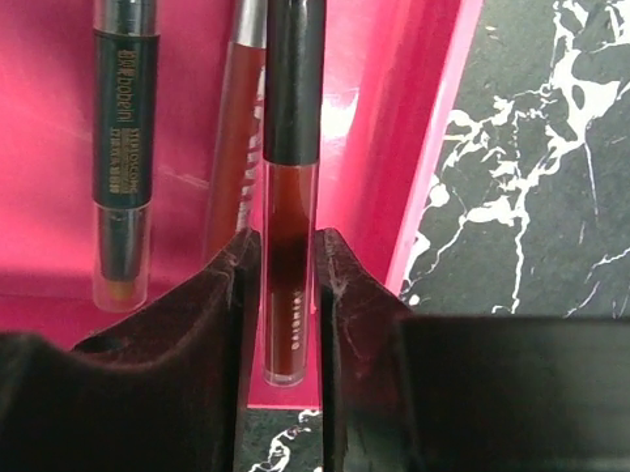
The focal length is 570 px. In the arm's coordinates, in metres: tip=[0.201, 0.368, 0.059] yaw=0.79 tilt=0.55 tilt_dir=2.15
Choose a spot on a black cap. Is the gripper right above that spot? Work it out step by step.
Black cap: pixel (296, 9)
Where the gripper would land: (284, 240)
Gap right in the image ≈ 0.003 m
Gap up in the image ≈ 0.059 m
Image right, in the arm's axes = (cos(yaw), sin(yaw)) = (cos(0.79), sin(0.79)) = (0.704, 0.710)
Image up, in the arm's axes = (-sin(yaw), cos(yaw)) = (-0.710, 0.704)
Move = gap right × image right + gap up × image up = 0.003 × (0.704, 0.710) + 0.059 × (-0.710, 0.704) = (-0.040, 0.044) m
Target = tip + move = (0.201, 0.368) + (-0.040, 0.044) = (0.161, 0.412) m
Length of the move = √((-0.040)² + 0.044²) = 0.059 m
Lined up (within 0.02 m)? 0.059 ≥ 0.02, so no
